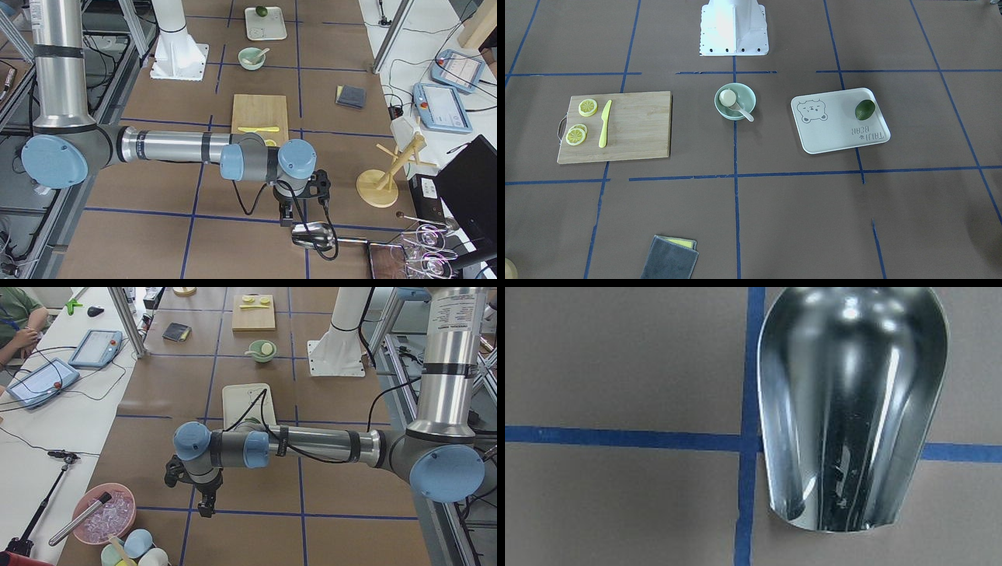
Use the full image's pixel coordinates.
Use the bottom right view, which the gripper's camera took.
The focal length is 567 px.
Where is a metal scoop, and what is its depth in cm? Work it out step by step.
Position in the image: (851, 406)
Opposite edges: (757, 358), (946, 358)
Size in the image = 946 - 757 = 189 px
Physical size ~ 9.7 cm
Distance = focal length * physical size / size in the image = 567 * 9.7 / 189 = 29.1 cm
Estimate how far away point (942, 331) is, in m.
0.287
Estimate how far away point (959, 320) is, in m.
0.328
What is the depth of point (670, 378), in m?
0.342
